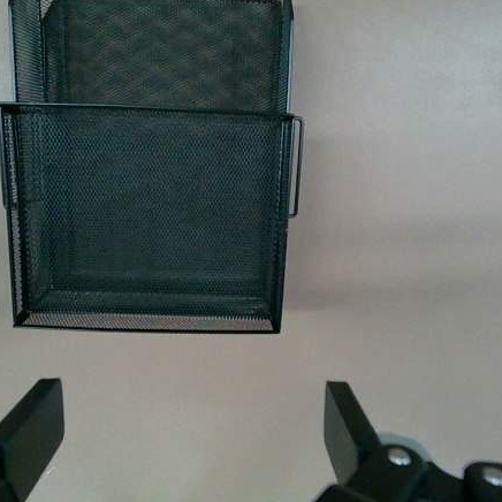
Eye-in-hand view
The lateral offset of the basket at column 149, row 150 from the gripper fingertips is 77 mm to the left.
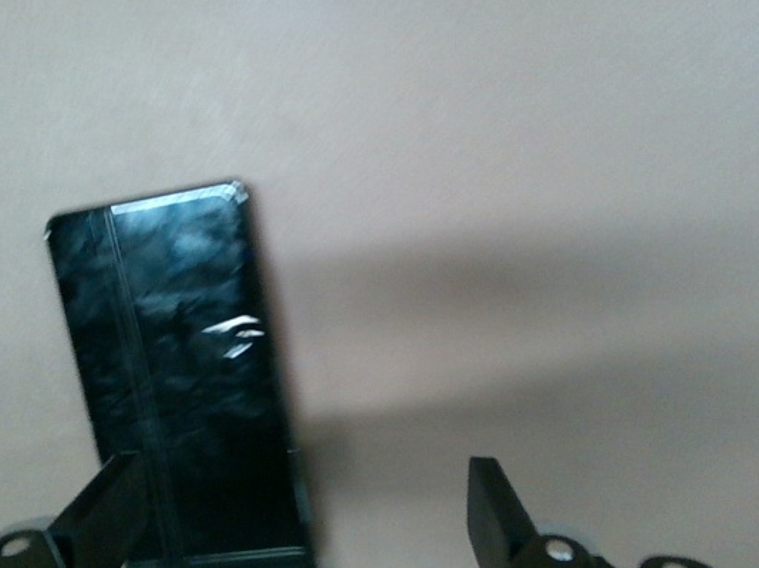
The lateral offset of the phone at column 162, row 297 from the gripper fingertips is 54 mm to the left.
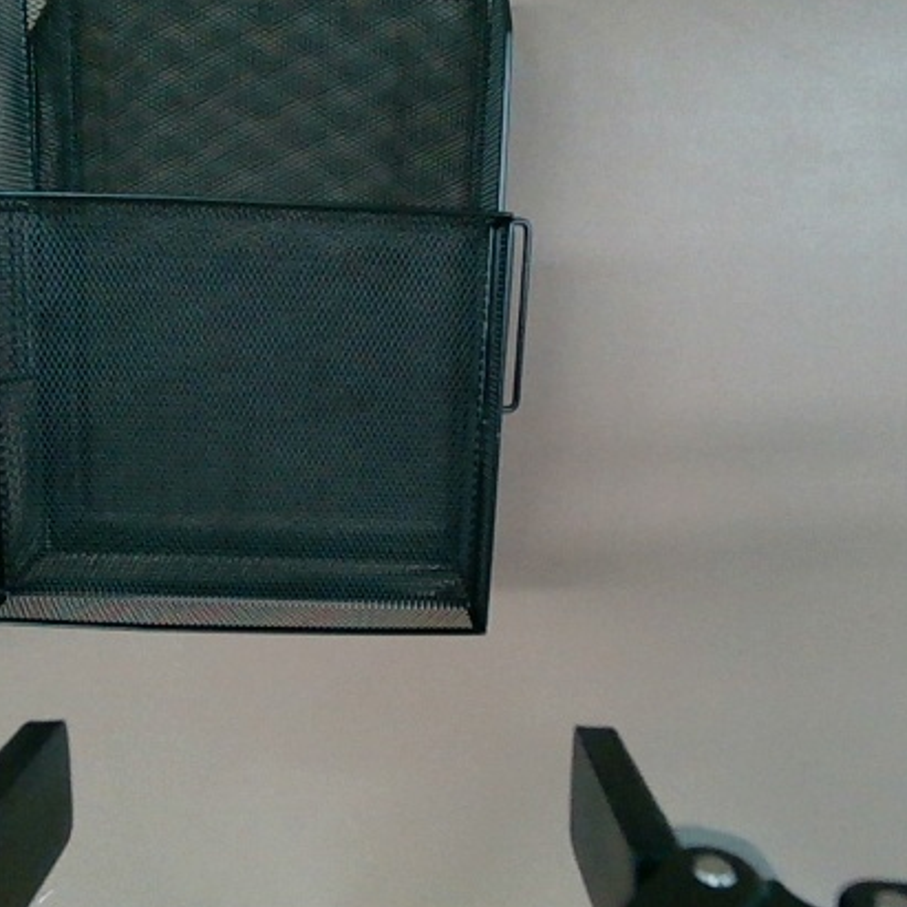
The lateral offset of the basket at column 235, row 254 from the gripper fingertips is 76 mm to the left.
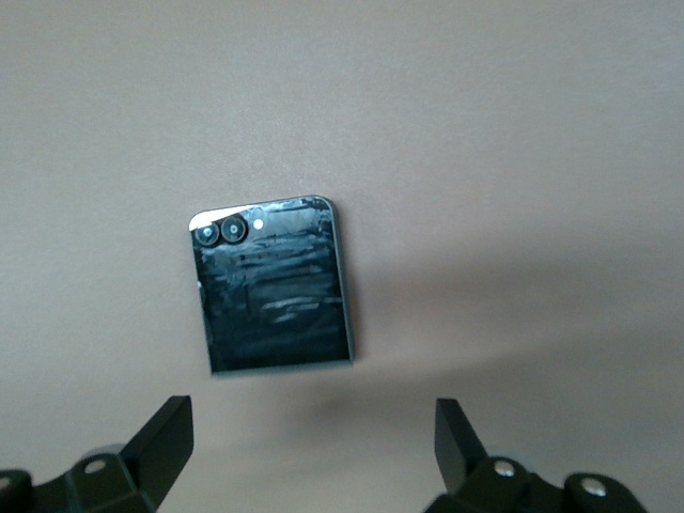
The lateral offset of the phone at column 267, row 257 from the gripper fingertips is 28 mm to the left.
